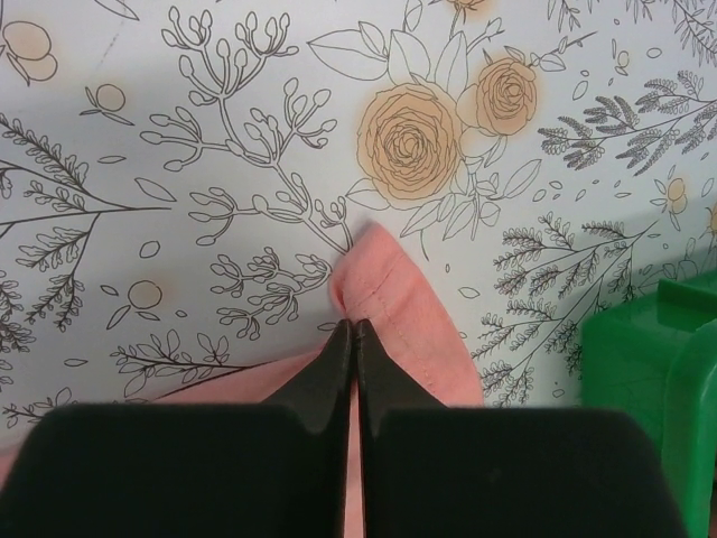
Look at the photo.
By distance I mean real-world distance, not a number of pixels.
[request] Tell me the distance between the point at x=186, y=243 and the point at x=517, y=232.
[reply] 12.1cm
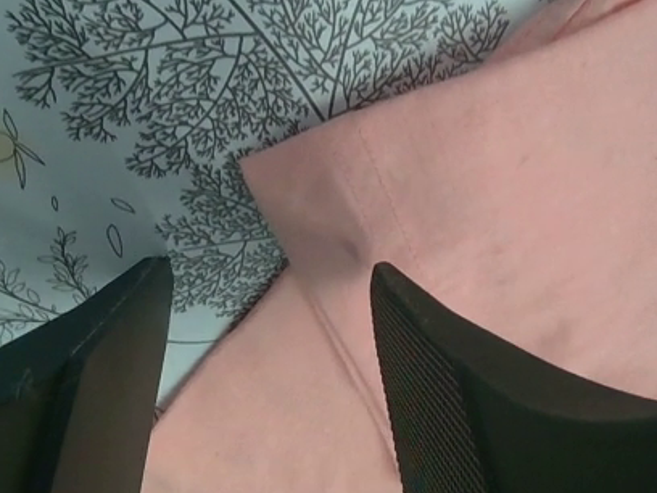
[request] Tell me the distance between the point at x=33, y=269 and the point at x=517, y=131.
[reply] 11.8cm
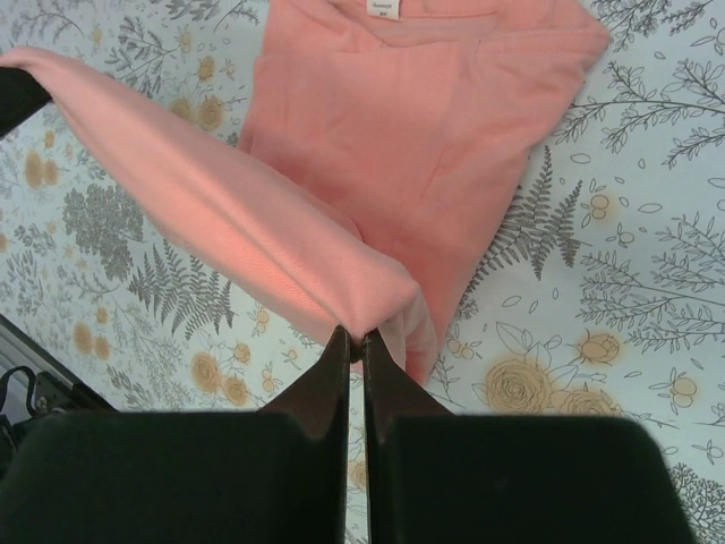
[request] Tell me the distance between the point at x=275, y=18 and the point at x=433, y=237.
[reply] 21.5cm
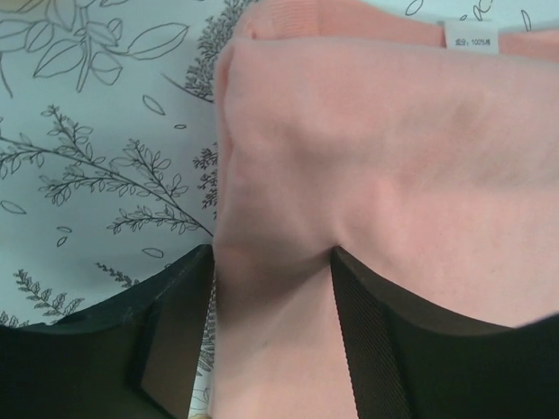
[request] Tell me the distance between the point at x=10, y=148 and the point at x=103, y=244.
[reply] 4.6cm
